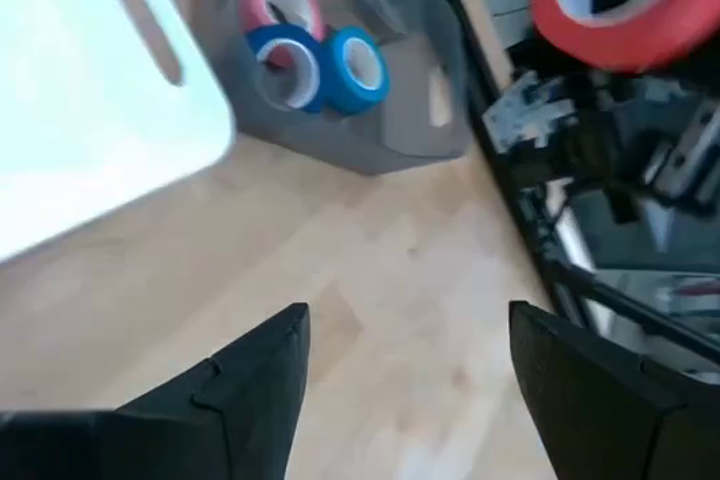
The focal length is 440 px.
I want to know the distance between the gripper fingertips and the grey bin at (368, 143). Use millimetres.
About 212 mm
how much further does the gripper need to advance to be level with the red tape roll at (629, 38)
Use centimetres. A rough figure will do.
About 6 cm
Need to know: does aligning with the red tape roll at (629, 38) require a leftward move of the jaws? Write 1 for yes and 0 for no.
0
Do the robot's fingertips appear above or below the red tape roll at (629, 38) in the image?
Below
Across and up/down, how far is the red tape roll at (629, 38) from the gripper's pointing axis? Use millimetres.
Right: 77 mm and up: 69 mm
